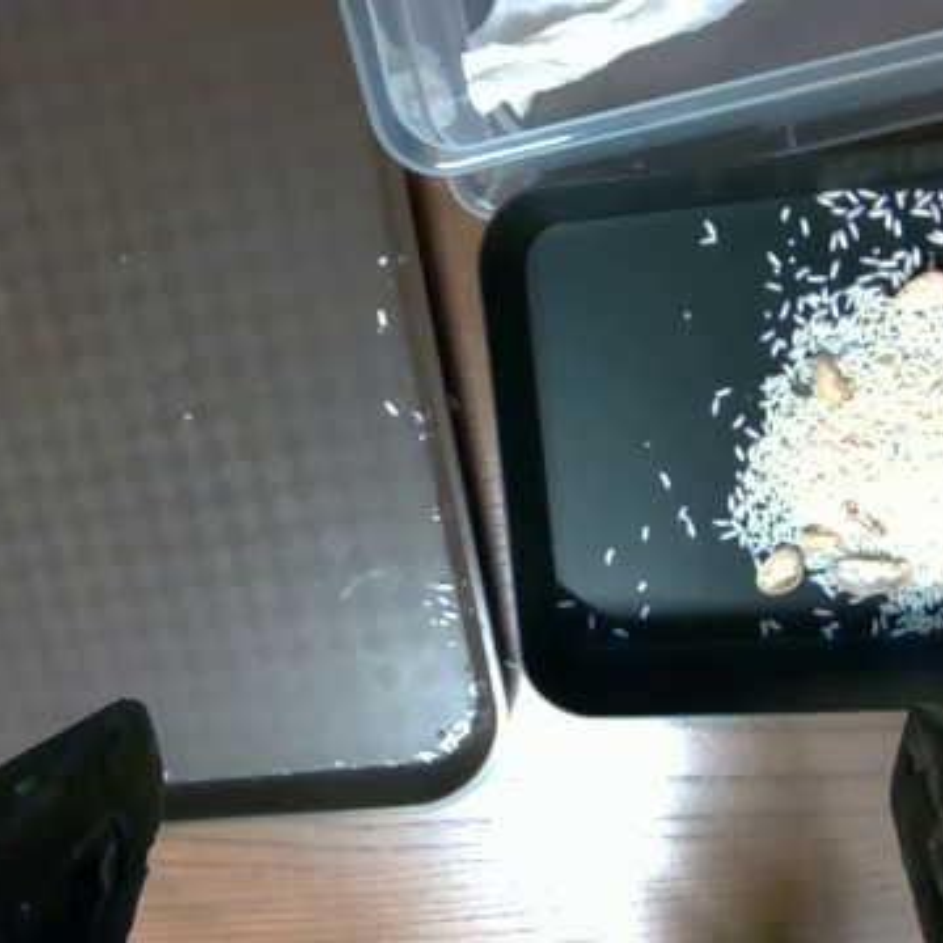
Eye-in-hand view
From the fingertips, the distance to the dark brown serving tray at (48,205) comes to 13 in.
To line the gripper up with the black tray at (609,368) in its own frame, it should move 1 in right and 1 in down.
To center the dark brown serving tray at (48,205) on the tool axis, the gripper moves 7 in left and 1 in up.
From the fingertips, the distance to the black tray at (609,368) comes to 9 in.
